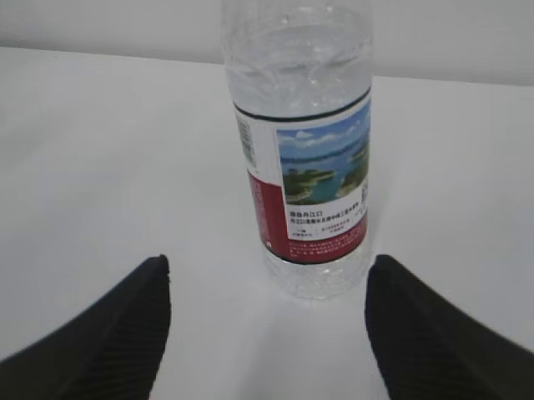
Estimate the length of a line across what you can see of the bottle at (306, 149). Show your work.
Real size ≈ 5.9 cm
Opposite edges: (243, 149), (368, 149)
Size in pixels = 368 − 243 = 125 px
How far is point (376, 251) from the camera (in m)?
0.264
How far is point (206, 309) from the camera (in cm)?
24.4
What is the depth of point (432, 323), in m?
0.081
